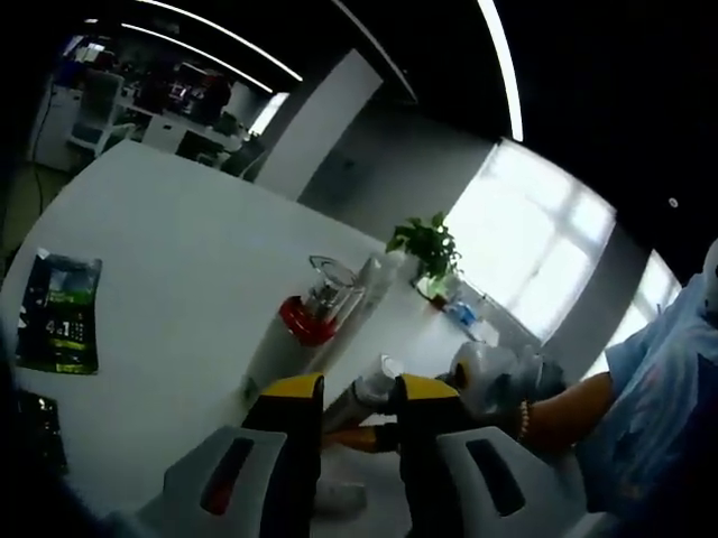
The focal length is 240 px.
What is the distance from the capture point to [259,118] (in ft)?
12.164

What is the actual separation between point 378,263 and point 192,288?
0.256 metres

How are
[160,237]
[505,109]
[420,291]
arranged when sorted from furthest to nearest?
[505,109], [420,291], [160,237]

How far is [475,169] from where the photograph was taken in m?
2.457

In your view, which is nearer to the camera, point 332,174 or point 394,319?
point 394,319

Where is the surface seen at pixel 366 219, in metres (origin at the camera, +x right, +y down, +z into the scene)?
(0.041, -0.663, 3.108)

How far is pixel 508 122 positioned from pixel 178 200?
3.363 metres

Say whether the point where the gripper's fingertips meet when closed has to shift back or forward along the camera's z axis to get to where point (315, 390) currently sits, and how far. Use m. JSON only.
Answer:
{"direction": "back", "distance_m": 0.029}

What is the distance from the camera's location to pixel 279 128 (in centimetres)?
242.7

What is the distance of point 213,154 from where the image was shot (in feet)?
6.659

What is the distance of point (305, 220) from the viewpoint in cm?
97.9

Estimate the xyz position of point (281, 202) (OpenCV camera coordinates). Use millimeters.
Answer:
(-365, -297, 985)

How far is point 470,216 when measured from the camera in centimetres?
244.9

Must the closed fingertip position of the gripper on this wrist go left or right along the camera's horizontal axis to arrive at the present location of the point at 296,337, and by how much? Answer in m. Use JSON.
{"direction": "left", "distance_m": 0.042}

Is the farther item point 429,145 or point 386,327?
point 429,145

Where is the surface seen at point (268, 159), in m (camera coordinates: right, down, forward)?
(-1.119, -1.297, 2.451)

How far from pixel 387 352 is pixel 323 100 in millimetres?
2982

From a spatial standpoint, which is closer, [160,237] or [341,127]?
[160,237]

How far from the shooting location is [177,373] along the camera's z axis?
0.509 feet

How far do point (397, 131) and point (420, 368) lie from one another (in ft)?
11.267

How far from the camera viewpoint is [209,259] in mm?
337

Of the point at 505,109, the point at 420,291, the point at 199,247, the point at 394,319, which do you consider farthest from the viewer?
the point at 505,109

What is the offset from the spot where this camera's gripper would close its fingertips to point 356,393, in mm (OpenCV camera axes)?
(-3, 53, 54)

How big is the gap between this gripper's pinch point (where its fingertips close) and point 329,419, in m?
0.118

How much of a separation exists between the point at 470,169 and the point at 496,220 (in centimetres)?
71.0

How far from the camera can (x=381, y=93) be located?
3.137m

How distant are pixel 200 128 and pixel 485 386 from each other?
2596 mm
